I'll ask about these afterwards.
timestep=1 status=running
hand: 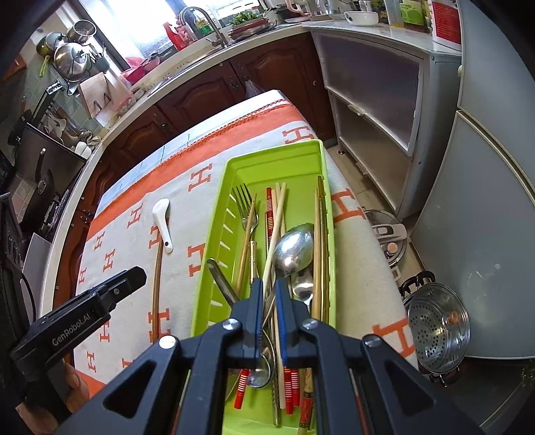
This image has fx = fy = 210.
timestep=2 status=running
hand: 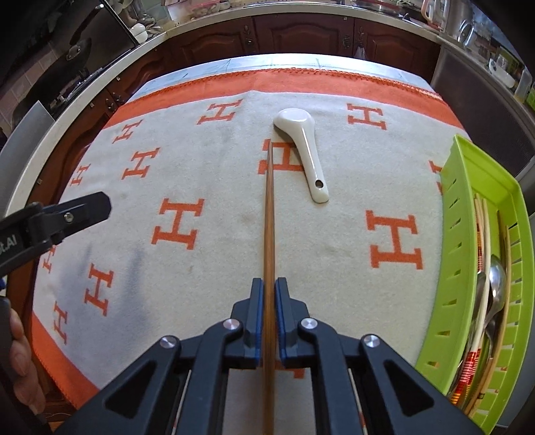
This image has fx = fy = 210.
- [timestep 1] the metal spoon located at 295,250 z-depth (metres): 0.187
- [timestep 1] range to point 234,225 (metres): 0.230
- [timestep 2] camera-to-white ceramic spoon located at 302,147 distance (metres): 0.159
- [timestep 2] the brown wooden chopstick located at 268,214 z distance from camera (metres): 0.147
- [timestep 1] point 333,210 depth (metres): 0.210
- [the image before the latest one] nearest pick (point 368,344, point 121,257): point 368,344
